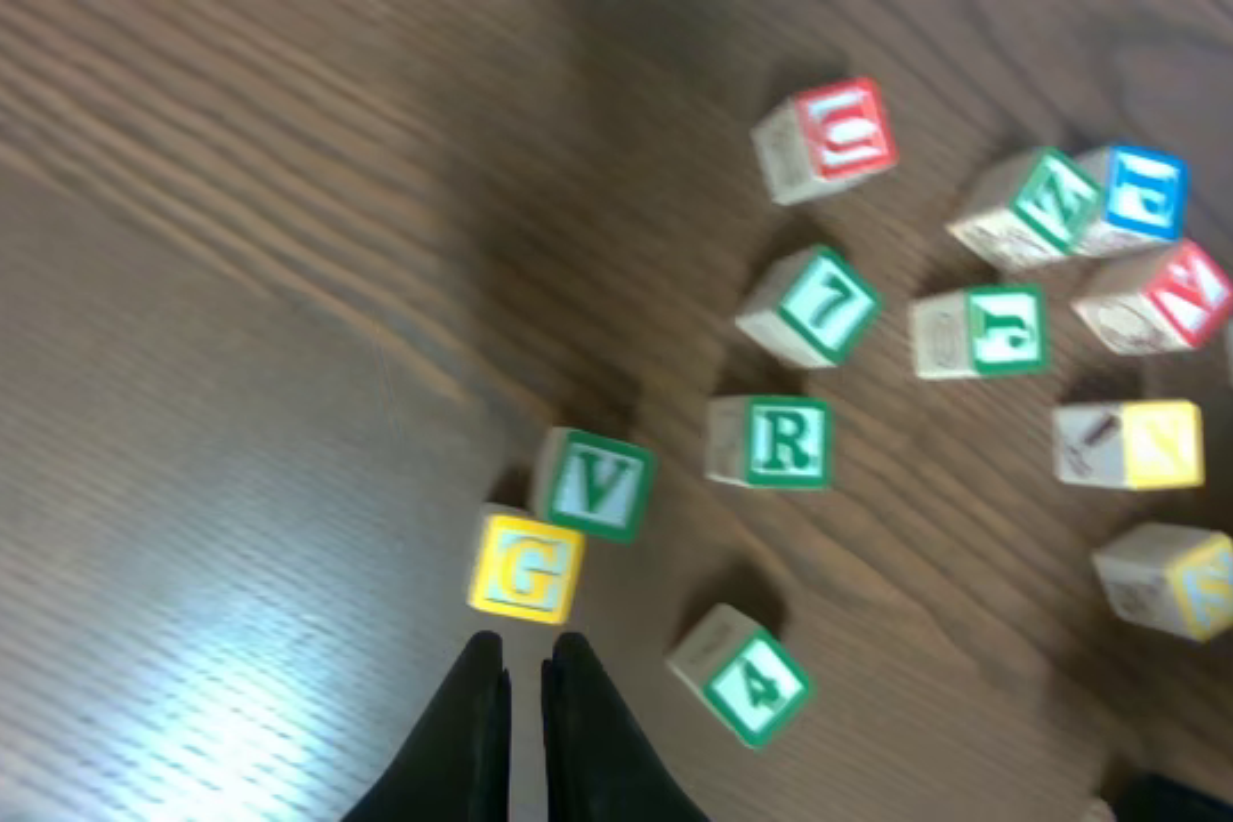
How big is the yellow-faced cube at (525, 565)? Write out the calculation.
Real span ≈ 3.1 cm
Endpoints: (515, 617), (535, 519)
Span in pixels = sqrt((535 - 515)^2 + (617 - 519)^2) = 100 px
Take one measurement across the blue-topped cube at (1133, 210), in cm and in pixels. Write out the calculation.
Real span ≈ 3.6 cm
Endpoints: (1133, 147), (1133, 250)
Span in pixels = 250 - 147 = 103 px
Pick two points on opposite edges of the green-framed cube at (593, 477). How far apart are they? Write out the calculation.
Real span ≈ 3.0 cm
Endpoints: (580, 529), (604, 437)
Span in pixels = sqrt((604 - 580)^2 + (529 - 437)^2) = 95 px
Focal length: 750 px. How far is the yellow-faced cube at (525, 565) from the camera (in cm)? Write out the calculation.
Distance from the camera = focal length * real span / span in pixels = 750 * 3.1 / 100 = 23.2 cm
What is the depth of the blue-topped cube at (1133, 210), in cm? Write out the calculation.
Distance from the camera = focal length * real span / span in pixels = 750 * 3.6 / 103 = 26.2 cm
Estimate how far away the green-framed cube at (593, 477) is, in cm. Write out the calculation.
Distance from the camera = focal length * real span / span in pixels = 750 * 3.0 / 95 = 23.7 cm
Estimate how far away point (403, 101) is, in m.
0.258
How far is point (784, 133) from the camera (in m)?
0.258
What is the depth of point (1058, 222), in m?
0.260
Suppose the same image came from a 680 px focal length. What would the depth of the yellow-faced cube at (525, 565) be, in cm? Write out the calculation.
Distance from the camera = focal length * real span / span in pixels = 680 * 3.1 / 100 = 21.1 cm
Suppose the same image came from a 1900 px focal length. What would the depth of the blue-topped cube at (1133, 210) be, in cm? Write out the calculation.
Distance from the camera = focal length * real span / span in pixels = 1900 * 3.6 / 103 = 66.4 cm
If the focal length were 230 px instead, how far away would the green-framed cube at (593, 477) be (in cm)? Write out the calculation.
Distance from the camera = focal length * real span / span in pixels = 230 * 3.0 / 95 = 7.3 cm
